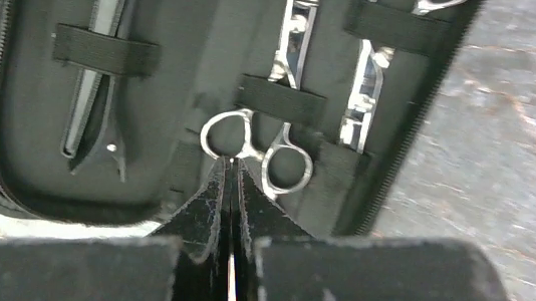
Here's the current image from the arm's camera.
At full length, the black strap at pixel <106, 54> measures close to 5.2 cm.
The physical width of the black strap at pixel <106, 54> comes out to 1.8 cm.
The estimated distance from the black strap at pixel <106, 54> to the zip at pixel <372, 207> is 15.0 cm.
